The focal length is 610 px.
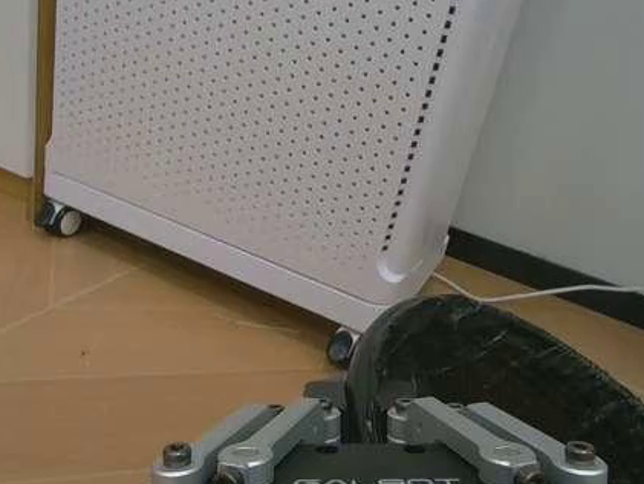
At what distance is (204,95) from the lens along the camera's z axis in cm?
73.9

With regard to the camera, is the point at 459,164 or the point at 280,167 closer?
the point at 280,167

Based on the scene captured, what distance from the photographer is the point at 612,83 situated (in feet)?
3.25

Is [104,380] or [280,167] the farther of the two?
[280,167]

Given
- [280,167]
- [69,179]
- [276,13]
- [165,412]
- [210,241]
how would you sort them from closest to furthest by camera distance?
[165,412] → [276,13] → [280,167] → [210,241] → [69,179]

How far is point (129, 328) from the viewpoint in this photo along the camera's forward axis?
74.3 centimetres

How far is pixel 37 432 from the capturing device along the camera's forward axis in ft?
1.85

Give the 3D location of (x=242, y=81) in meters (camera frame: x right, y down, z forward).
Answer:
(-0.093, -0.187, 0.710)

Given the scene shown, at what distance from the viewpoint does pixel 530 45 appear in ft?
3.37

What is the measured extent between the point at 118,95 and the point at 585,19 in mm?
740

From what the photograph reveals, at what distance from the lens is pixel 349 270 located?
2.365 feet

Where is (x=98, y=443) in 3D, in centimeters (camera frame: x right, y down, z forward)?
(-21.1, 19.1, 56.7)

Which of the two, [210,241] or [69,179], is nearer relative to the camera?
[210,241]

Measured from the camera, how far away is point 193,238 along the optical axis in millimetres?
806

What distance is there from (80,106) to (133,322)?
311 mm

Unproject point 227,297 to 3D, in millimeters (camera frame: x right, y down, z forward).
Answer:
(-134, 80, 860)

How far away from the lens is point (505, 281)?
1130mm

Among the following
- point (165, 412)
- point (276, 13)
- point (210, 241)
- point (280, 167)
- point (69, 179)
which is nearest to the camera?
point (165, 412)

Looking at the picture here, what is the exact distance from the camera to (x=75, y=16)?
79.0 cm

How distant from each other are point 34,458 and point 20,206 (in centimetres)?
54.8

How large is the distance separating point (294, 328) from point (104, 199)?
12.76 inches

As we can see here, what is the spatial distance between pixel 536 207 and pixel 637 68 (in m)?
0.28

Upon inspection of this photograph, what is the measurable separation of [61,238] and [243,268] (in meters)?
0.32
